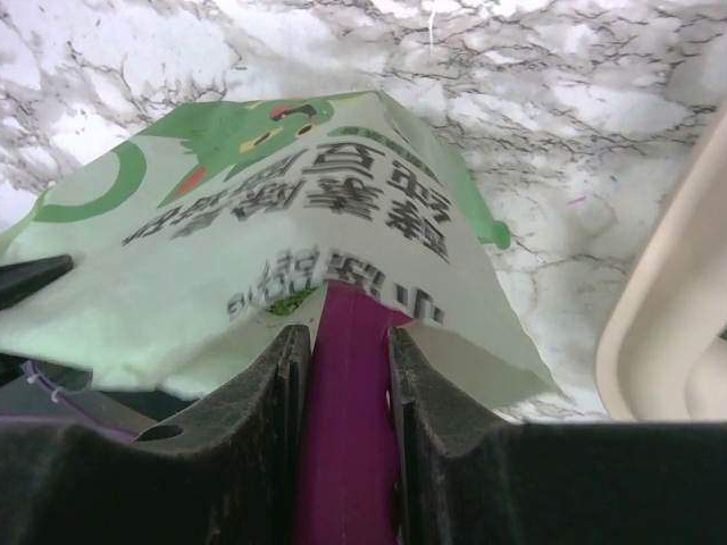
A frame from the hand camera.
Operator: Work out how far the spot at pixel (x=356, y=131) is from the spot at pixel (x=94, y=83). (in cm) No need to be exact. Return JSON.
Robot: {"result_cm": 31}
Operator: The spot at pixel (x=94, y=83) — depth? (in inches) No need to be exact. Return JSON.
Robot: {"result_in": 16}
